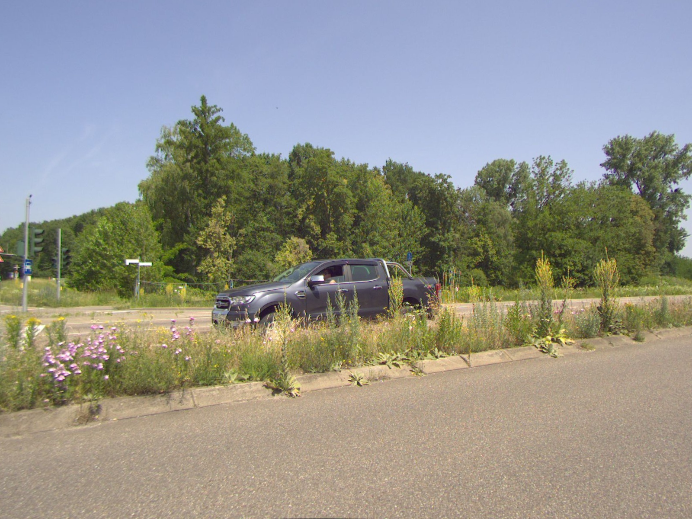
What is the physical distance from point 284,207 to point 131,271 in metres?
40.9

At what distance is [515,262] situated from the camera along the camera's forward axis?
52.4 meters

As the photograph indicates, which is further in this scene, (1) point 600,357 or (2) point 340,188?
(2) point 340,188

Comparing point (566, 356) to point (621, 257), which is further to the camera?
point (621, 257)

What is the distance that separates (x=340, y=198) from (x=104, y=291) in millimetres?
33379

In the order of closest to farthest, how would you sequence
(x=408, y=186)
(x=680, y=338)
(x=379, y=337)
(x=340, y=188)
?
(x=379, y=337)
(x=680, y=338)
(x=340, y=188)
(x=408, y=186)

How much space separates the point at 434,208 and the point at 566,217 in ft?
75.6

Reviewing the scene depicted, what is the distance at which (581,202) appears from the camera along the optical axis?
51062 mm

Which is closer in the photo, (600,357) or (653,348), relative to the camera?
(600,357)

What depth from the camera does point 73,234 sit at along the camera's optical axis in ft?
111

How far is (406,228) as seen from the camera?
210 ft

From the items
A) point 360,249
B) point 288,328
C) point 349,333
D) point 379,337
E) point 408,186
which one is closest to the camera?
point 288,328

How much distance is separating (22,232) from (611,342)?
20220 millimetres

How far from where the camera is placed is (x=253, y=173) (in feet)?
185

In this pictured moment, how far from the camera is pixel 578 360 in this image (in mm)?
6973

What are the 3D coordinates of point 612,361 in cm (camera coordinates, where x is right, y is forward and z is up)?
(419, 695, -156)

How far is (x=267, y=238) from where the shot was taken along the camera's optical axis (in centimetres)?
6825

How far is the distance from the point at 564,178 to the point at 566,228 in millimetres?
6061

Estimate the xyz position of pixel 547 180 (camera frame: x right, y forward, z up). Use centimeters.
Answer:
(2470, 5377, 929)

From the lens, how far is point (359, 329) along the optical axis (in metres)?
6.27

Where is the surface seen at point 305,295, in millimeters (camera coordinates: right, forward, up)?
(-808, 8305, -670)

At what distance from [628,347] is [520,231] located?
52.5m

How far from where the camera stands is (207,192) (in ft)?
155
